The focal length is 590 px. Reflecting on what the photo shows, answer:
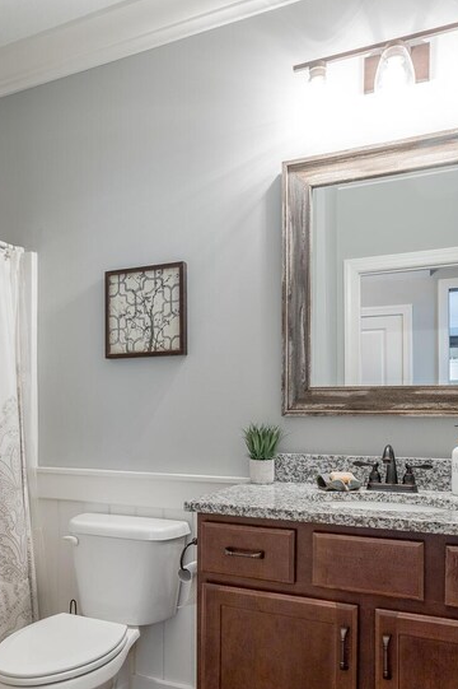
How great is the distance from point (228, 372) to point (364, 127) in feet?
3.11

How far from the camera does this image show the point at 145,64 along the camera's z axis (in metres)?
2.52

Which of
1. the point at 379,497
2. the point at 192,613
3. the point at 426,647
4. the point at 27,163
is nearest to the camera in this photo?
the point at 426,647

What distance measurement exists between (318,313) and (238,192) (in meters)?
0.56

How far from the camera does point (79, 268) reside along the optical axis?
8.42 feet

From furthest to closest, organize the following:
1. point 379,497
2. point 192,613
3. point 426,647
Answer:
1. point 192,613
2. point 379,497
3. point 426,647

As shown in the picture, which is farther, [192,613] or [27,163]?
[27,163]

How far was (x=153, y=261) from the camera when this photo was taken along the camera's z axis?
95.0 inches

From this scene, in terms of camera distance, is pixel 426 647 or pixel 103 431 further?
pixel 103 431

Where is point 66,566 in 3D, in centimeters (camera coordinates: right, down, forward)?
(-71, 97, 245)

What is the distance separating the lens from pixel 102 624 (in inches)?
75.8

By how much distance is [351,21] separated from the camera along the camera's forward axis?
219cm

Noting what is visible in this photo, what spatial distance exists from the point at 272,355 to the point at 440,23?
46.4 inches

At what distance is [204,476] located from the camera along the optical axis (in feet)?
7.23

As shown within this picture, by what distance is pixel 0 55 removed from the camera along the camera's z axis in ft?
8.92

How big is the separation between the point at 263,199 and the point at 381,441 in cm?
96

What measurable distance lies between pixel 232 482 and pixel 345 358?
0.61 m

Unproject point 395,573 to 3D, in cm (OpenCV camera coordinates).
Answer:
(42, 58, 146)

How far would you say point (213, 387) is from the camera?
88.8 inches

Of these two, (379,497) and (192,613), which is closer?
(379,497)

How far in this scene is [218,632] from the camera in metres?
1.63

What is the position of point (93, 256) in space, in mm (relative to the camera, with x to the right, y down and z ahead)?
(-580, -363, 2542)

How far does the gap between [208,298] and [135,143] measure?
73 centimetres
